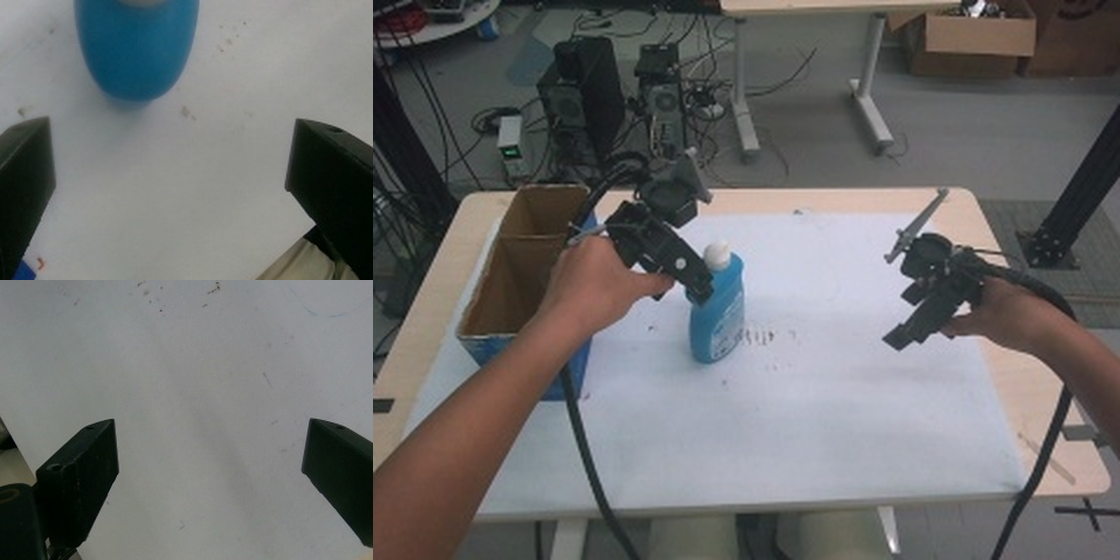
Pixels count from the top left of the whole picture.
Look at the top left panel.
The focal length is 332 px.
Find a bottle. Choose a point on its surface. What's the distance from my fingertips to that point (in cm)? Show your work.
Where the fingertips would meet: pixel (167, 148), depth ≈ 11.4 cm
Bottle: pixel (134, 18), depth ≈ 11.9 cm
Ahead = object depth - fingertip depth = 11.9 - 11.4 = 0.5 cm
Right of the fingertips ≈ -1.1 cm
Down from the fingertips ≈ -4.6 cm
Distance = √(ahead² + right² + down²) = √(0.5² + (-1.1)² + (-4.6)²) = 4.8 cm
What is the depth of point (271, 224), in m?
0.304
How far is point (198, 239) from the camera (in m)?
0.301
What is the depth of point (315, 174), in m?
0.092
